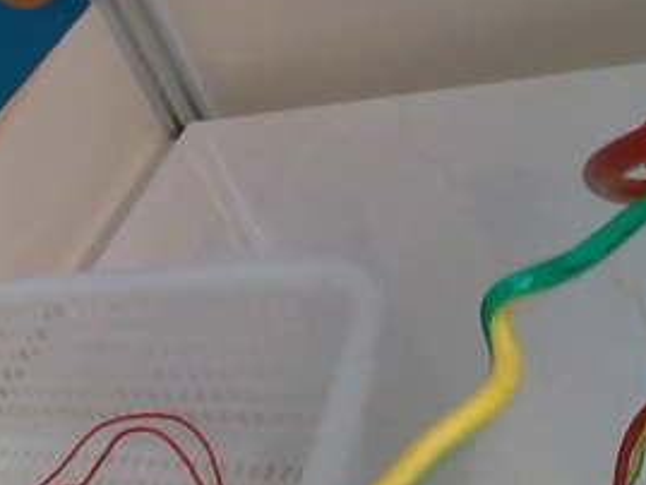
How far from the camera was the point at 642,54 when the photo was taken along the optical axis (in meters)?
0.711

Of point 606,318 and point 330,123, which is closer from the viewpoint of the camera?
point 606,318

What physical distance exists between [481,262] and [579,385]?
0.110 m

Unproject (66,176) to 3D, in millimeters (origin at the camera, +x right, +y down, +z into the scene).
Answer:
(-206, -53, 738)

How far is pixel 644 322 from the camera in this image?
1.626 feet

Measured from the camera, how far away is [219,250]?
66.6 centimetres

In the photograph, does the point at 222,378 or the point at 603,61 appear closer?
the point at 222,378

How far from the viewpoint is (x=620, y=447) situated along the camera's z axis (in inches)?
17.51

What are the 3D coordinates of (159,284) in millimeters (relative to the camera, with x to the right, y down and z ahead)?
(-84, 22, 480)

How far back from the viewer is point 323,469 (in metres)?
0.356

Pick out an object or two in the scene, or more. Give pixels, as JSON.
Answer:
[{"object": "yellow-green cable", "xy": [409, 469]}]

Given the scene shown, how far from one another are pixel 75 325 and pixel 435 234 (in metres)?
0.229

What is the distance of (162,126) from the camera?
85.7cm

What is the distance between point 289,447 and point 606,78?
340 mm

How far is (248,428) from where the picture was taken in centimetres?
50.6

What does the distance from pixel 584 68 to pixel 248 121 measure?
0.261 metres

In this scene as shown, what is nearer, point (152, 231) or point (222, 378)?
point (222, 378)

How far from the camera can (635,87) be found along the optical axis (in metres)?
0.643
